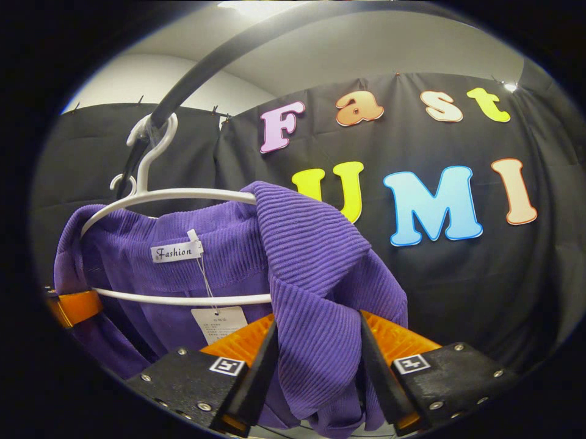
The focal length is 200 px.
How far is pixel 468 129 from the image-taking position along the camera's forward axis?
0.49m

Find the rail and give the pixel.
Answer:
(202,73)

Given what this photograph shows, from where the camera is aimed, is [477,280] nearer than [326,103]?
Yes

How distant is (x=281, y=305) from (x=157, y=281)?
117 millimetres

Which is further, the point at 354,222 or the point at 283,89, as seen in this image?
the point at 283,89

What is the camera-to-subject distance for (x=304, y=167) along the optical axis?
0.89 m

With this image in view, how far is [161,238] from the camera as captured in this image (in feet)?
0.45

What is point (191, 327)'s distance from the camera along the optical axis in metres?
0.13

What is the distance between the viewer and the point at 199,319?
0.437 ft

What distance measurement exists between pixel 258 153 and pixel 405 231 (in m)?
0.85

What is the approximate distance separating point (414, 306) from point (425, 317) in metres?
0.07

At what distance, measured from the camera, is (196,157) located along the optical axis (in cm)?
104.4

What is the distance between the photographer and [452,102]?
51.9cm

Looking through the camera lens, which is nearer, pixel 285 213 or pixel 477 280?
pixel 285 213

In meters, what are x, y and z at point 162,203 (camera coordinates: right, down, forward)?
(-0.685, -0.098, 0.859)

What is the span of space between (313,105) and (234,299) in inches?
42.68

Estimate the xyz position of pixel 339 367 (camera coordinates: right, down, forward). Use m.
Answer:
(0.021, 0.090, 0.075)

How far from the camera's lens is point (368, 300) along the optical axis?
120 mm
